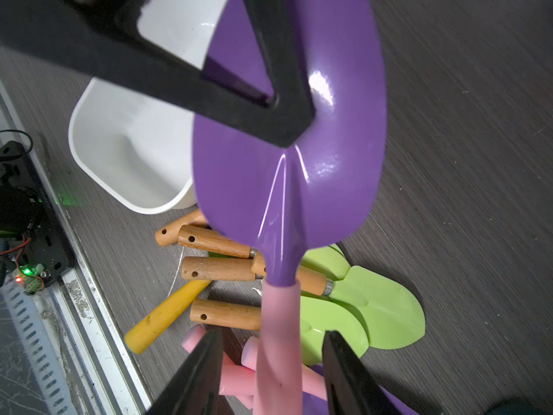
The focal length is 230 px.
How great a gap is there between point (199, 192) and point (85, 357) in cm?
35.0

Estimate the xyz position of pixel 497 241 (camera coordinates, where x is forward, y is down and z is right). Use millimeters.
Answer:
(240, 33, 228)

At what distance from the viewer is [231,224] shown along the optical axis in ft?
0.330

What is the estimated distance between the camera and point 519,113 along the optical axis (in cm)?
24.7

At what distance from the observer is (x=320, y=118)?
0.276 ft

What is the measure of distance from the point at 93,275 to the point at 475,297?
45.3 centimetres

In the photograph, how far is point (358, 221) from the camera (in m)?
0.101

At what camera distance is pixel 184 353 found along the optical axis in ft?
0.918

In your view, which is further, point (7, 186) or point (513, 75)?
point (7, 186)

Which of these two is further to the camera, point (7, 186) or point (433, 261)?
point (7, 186)

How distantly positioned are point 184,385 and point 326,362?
4.7cm

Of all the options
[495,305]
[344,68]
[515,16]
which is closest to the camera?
[344,68]

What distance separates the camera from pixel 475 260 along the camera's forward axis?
9.49 inches

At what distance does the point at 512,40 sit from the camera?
10.04 inches

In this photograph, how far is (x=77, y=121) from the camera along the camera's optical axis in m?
0.254

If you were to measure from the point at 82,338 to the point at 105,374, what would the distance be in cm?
5.3

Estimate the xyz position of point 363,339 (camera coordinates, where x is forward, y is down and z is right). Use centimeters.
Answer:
(24.1, 12.8, 9.0)
